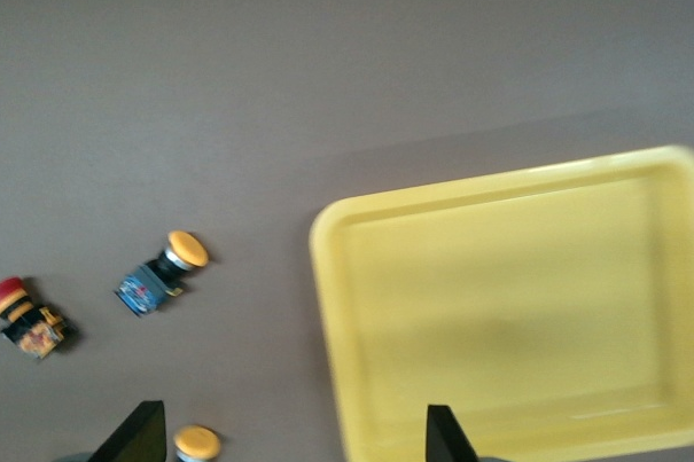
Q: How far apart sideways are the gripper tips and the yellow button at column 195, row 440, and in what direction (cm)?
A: 11 left
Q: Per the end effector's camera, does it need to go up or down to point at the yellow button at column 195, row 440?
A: down
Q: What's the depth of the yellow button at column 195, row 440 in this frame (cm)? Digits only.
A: 41
